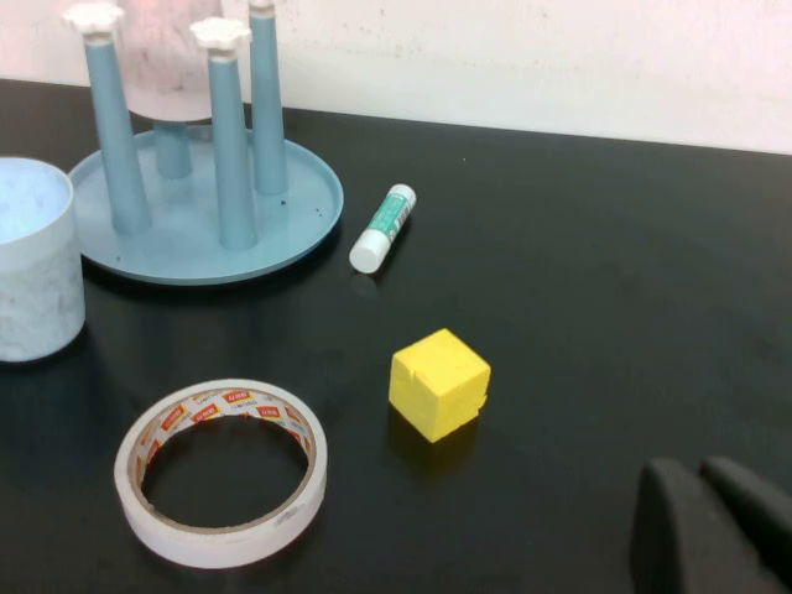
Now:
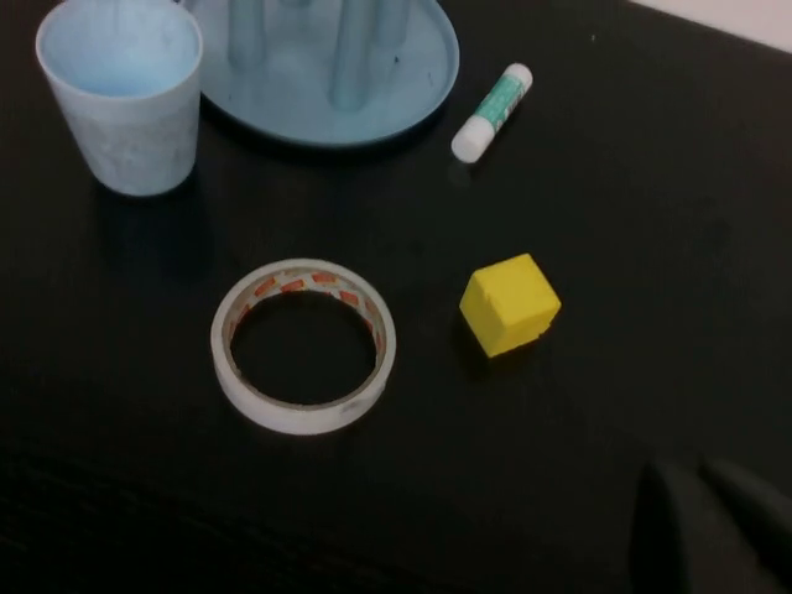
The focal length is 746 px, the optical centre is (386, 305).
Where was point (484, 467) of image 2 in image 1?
[452, 557]
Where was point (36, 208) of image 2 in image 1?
out of view
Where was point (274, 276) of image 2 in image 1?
[181, 404]
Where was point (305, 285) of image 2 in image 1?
[218, 410]
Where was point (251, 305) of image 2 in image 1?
[161, 441]
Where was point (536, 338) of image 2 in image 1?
[476, 415]
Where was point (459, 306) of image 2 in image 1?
[389, 399]
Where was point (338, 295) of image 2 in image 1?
[256, 412]
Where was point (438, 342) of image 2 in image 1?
[374, 439]
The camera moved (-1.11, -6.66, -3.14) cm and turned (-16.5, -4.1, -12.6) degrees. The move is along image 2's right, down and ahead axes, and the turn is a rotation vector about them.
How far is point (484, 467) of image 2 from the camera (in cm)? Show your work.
Same point in image 1: (452, 557)
Lens distortion: small
Corrected for the turn = (452, 557) rotated by (16.5, 4.1, 12.6) degrees = (470, 349)
Parallax in y = 349 - 467 = -118 px
Pixels from centre = 349 - 305 = 44 px
Depth = (focal length * move down - pixels from centre * move ahead) / parallax = (746 * (-6.66) - 44 * (-3.14)) / (-118) = (-4968.36 - (-138.16)) / (-118) = -4830.2 / (-118) = 40.9 cm
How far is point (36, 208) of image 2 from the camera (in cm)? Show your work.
Same point in image 1: out of view, so can't triangulate
Estimated depth ~ 44.5 cm
